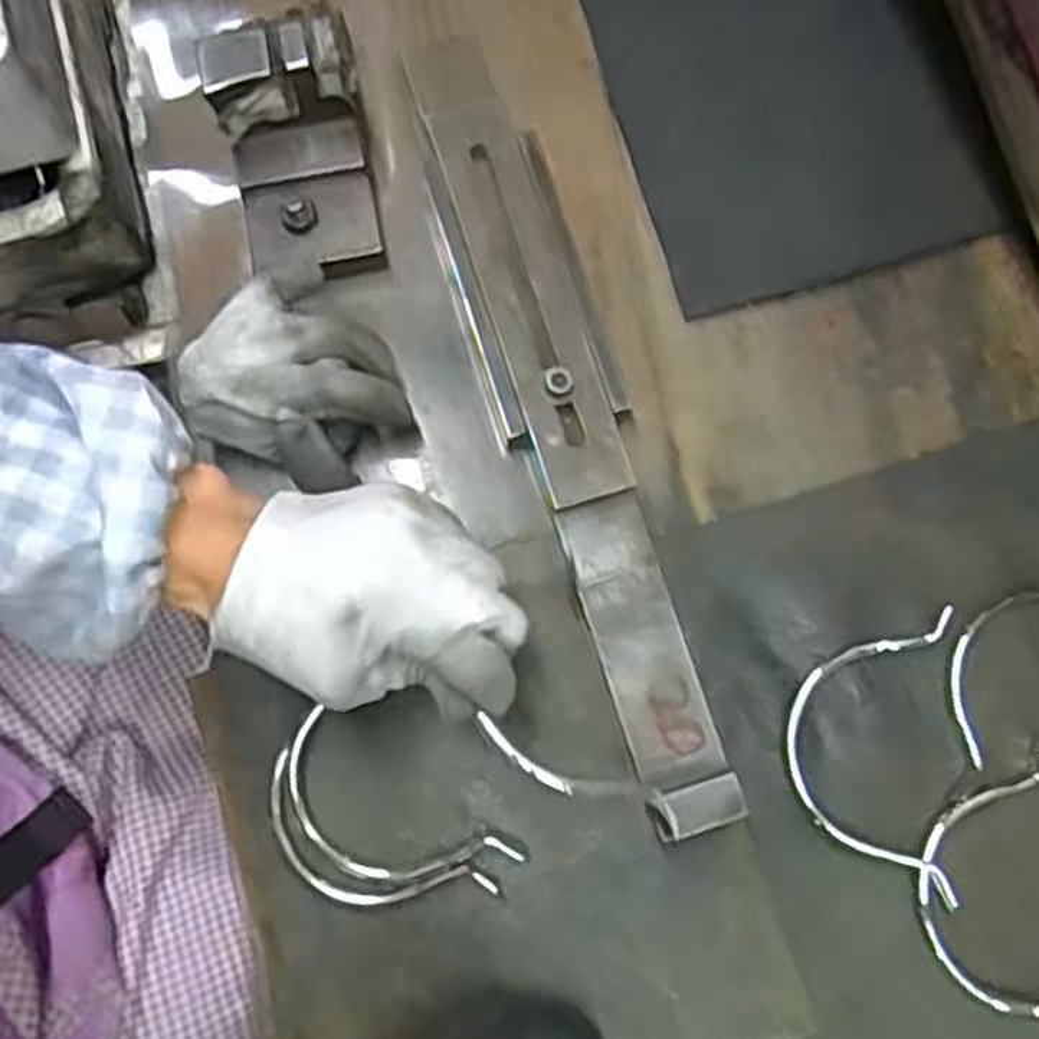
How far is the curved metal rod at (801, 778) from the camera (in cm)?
45.0
